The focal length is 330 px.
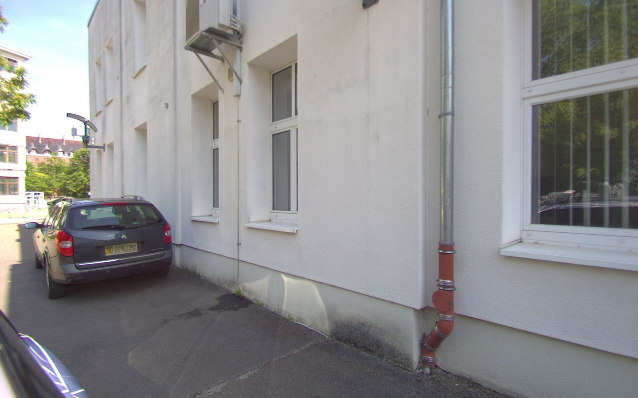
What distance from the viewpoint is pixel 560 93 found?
2.50 metres

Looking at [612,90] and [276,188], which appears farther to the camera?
[276,188]

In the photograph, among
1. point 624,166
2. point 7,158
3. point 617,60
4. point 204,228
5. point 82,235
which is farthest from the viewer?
point 7,158

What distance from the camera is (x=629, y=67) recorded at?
7.12ft

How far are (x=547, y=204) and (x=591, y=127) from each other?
0.65 meters

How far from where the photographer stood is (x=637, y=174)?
94.6 inches

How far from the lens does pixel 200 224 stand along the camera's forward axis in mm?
5854

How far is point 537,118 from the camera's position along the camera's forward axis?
2.55m

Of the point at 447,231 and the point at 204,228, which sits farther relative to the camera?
the point at 204,228

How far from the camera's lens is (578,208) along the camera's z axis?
264 centimetres

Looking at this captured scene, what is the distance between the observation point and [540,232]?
256 cm

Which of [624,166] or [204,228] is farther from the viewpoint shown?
[204,228]

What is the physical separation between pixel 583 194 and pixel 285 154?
12.2 ft

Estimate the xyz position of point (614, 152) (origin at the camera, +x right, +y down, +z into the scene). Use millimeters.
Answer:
(2248, -331, 2479)

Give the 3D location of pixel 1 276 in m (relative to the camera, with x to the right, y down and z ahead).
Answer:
(-5.96, 1.46, 6.32)

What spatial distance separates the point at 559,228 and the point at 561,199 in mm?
386

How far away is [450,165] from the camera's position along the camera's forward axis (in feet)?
8.88

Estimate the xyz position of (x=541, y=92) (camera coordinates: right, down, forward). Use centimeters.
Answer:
(175, -79, 254)

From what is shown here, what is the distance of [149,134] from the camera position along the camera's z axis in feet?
26.7

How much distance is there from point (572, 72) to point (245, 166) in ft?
12.1

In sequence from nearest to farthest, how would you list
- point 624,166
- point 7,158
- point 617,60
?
point 617,60 < point 624,166 < point 7,158

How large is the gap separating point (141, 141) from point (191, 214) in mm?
4365

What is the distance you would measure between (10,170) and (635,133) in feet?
198
